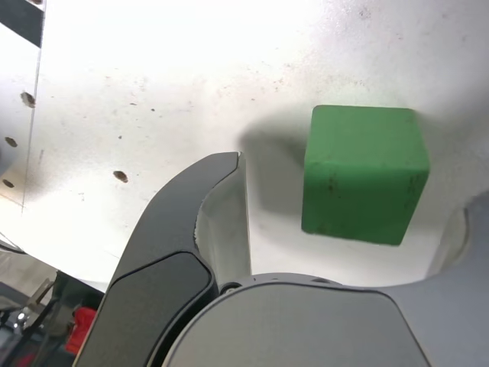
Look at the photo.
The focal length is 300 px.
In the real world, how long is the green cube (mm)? 54 millimeters
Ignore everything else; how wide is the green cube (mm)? 38 millimeters
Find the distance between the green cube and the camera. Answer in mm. 99 millimeters
